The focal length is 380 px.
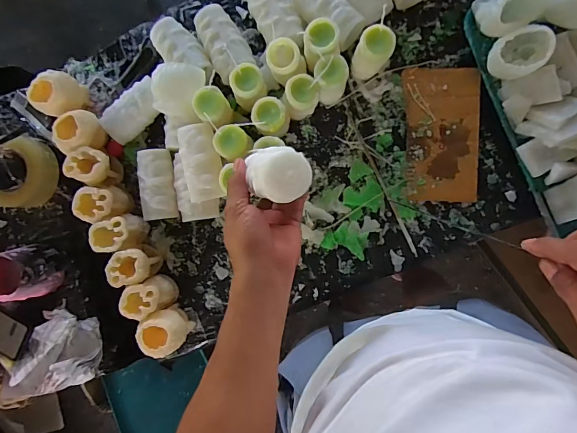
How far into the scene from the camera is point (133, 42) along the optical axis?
71.1 cm

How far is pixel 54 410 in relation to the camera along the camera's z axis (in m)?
1.647

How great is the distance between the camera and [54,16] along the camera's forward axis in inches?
62.70

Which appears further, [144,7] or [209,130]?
[144,7]

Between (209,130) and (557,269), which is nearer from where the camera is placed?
(557,269)

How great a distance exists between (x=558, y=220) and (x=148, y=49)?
75.2 centimetres

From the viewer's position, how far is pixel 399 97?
0.670 metres

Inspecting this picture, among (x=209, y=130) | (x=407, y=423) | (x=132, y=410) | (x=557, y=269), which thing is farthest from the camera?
(x=132, y=410)

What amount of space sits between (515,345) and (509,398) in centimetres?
6.7

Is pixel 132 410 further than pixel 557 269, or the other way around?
pixel 132 410

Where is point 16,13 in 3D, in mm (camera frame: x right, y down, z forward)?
(-1169, -869, 1564)

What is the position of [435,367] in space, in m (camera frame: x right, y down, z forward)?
(0.111, 0.114, 0.295)

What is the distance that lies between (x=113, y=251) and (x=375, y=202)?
1.517 feet

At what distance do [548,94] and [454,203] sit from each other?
0.665 feet

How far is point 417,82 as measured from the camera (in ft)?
2.155

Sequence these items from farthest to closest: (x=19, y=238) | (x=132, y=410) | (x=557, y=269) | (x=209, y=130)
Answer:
(x=132, y=410) > (x=19, y=238) > (x=209, y=130) > (x=557, y=269)

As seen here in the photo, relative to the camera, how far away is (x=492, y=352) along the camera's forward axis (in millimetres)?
300

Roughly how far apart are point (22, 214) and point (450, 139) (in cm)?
81.9

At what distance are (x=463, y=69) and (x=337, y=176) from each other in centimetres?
27.0

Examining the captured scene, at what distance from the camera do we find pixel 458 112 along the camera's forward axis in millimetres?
650

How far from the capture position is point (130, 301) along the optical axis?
0.638 metres

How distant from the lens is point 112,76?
0.715 metres

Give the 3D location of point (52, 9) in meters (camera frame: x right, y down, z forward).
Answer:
(-1.021, -0.892, 1.585)
